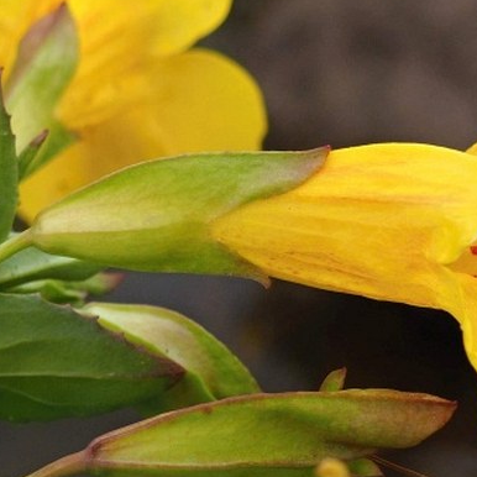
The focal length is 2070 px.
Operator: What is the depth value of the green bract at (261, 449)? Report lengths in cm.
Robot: About 12.2 centimeters.
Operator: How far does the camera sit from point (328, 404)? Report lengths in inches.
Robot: About 4.7 inches.
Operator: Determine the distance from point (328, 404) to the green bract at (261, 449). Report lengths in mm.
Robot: About 5 millimeters.
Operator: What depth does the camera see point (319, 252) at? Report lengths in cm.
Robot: About 12.6 centimeters.
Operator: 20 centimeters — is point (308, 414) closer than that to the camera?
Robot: Yes.
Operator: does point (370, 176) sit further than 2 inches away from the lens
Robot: Yes.
